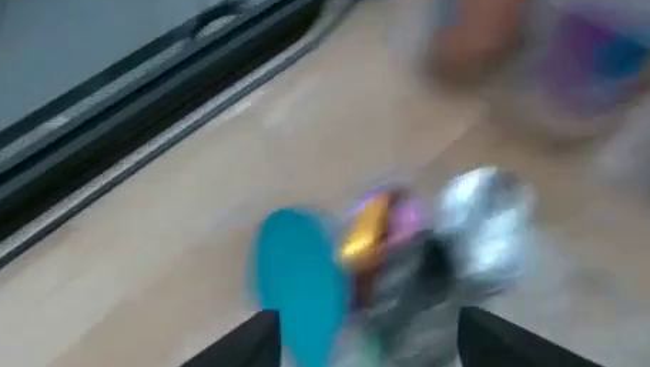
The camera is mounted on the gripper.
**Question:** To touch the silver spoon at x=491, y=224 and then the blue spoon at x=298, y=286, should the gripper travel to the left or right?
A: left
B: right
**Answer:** A

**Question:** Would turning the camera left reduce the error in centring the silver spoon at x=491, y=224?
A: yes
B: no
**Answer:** B

